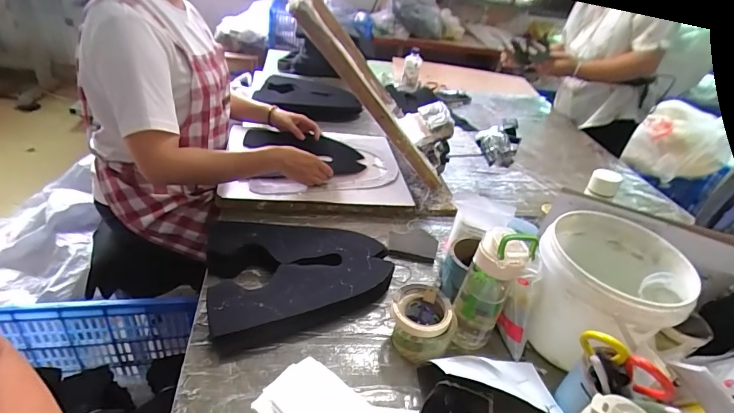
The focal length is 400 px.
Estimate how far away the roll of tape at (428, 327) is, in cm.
64.0
